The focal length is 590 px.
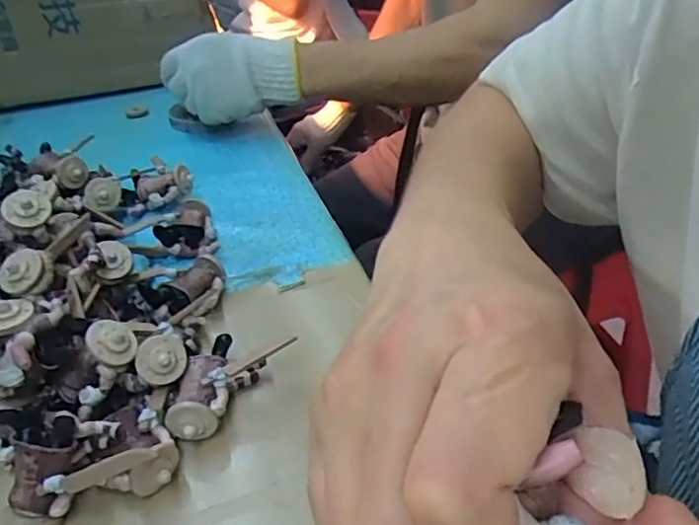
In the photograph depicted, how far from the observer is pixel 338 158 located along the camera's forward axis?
4.074ft

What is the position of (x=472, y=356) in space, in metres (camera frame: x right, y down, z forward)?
(0.026, 0.020, 0.128)

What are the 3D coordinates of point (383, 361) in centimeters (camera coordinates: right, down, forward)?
(0.8, 2.4, 14.3)

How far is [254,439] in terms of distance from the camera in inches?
12.88

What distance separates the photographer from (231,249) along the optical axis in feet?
1.566

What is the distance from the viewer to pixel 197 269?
422 millimetres

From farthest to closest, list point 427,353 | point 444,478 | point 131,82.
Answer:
point 131,82 > point 427,353 > point 444,478

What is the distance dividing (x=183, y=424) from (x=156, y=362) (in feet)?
0.120

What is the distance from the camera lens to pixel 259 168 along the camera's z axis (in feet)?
1.928

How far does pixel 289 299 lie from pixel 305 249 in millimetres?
65

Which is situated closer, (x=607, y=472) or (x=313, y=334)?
(x=607, y=472)

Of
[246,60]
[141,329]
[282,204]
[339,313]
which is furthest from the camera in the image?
[246,60]

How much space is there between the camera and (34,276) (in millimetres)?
336

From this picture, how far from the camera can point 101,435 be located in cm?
29.6

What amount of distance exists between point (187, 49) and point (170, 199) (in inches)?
7.12

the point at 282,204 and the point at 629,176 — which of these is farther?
the point at 282,204

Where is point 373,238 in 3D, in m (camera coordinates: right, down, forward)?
(0.033, -0.033, 0.817)

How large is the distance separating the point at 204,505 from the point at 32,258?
0.171 metres

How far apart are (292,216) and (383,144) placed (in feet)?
1.470

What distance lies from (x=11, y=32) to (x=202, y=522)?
67.9 cm

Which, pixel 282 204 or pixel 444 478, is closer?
pixel 444 478

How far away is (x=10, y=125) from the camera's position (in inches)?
28.97

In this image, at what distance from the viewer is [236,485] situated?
0.304 metres
